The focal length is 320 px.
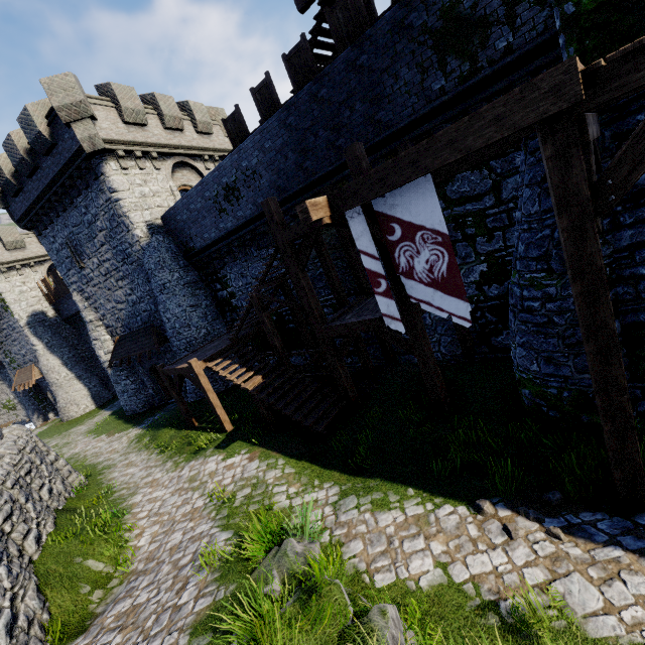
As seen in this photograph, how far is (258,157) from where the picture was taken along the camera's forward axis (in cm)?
1240

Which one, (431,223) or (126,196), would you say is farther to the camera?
(126,196)

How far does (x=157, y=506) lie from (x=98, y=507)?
2624 mm

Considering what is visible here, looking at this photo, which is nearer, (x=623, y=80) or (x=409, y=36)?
(x=623, y=80)

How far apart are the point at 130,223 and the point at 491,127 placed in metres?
17.8

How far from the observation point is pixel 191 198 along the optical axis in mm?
15633

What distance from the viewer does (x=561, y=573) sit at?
4.28m

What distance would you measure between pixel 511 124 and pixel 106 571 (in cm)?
1192

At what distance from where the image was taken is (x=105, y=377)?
31.6 metres

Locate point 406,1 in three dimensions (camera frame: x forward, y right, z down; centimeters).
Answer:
(793, 207, -789)

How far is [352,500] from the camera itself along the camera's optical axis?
6910 mm

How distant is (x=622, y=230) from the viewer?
5320mm

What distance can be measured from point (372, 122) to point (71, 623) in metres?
14.0

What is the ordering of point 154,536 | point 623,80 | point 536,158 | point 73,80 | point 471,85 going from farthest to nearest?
1. point 73,80
2. point 154,536
3. point 471,85
4. point 536,158
5. point 623,80

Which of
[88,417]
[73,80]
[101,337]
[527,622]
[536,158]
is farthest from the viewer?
[88,417]

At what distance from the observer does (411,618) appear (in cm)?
441

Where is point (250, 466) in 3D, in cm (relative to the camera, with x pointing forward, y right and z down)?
(975, -218, 434)

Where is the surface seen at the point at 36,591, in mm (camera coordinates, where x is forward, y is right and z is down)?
(6516, -5772, 5426)

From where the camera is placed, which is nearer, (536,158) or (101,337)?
(536,158)

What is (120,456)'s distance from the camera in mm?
15938

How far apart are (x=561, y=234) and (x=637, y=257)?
7.95 ft

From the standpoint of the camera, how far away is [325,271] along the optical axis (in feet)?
36.9

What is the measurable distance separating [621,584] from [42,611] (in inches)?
386
